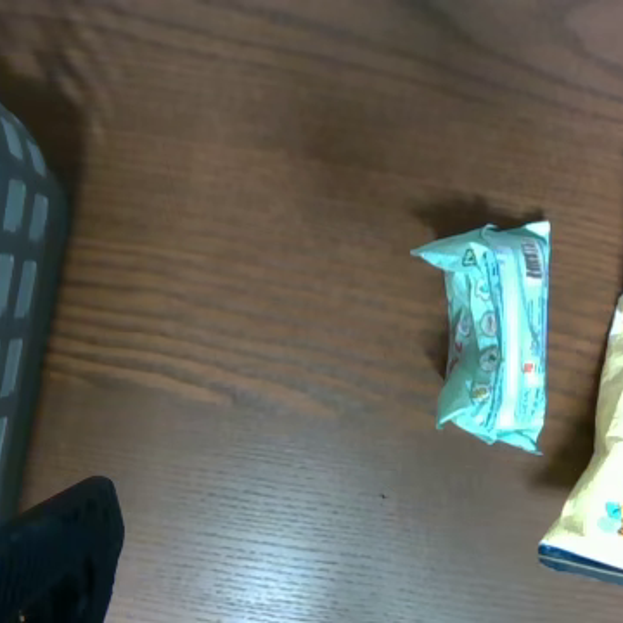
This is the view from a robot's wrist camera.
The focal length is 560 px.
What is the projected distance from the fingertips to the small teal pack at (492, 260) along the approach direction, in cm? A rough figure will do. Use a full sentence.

The forward distance from the fingertips along the tool axis to the small teal pack at (492, 260) is 19 cm.

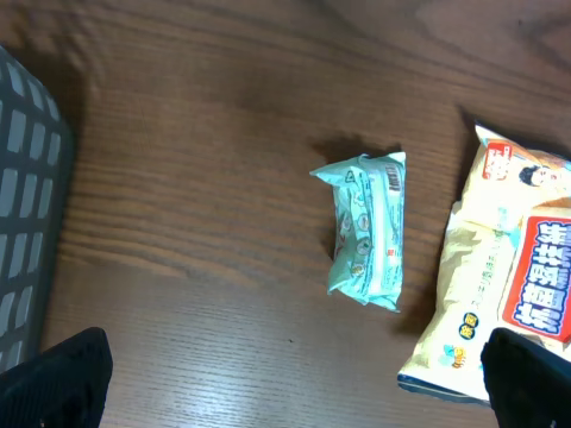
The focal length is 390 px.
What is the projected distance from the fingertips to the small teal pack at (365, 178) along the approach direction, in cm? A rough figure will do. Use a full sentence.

The forward distance from the fingertips along the tool axis to the small teal pack at (365, 178) is 19 cm.

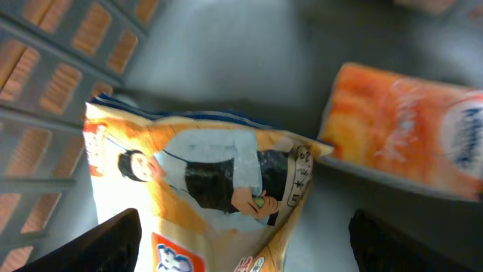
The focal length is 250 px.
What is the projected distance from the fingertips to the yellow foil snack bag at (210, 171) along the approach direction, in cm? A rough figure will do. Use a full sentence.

The forward distance from the fingertips along the tool axis to the yellow foil snack bag at (210, 171) is 1 cm.

